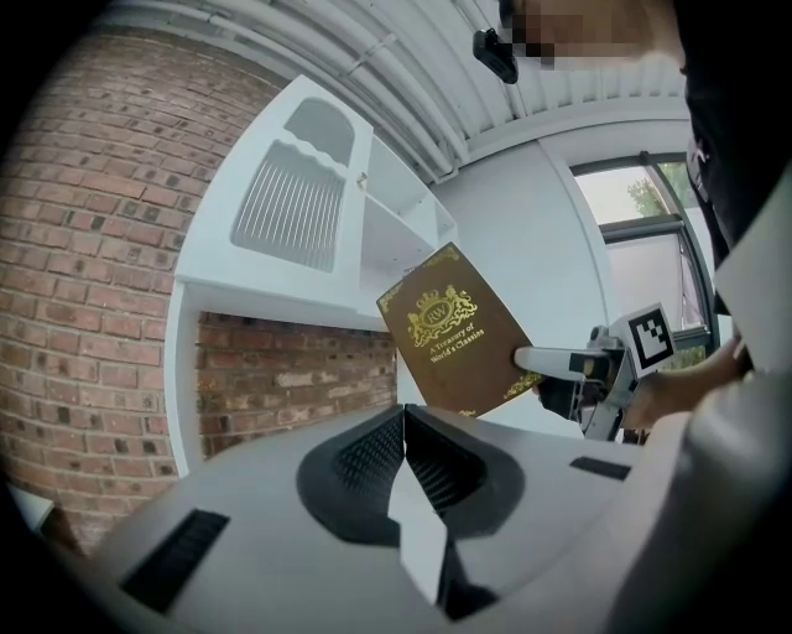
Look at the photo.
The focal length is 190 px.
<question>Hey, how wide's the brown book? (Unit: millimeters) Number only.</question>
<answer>149</answer>
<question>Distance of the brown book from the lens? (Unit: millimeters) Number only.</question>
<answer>229</answer>
